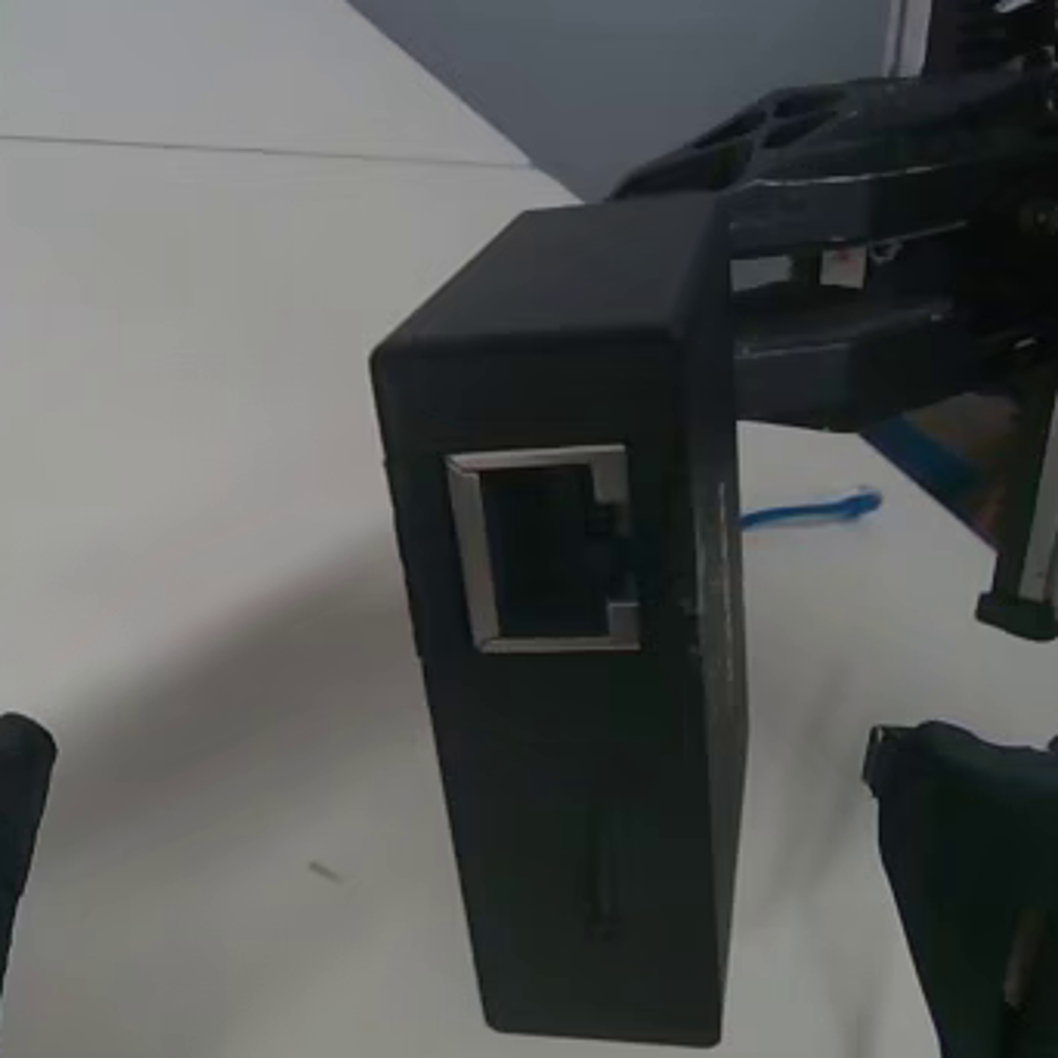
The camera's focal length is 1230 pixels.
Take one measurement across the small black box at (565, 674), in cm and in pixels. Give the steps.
Physical size ≈ 8.1 cm
Opposite edges: (546, 210), (580, 1035)
Size in the image = √((580 − 546)² + (1035 − 210)²) = 826 px
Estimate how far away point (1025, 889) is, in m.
0.08
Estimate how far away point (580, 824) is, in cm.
10.3
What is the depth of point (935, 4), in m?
0.17
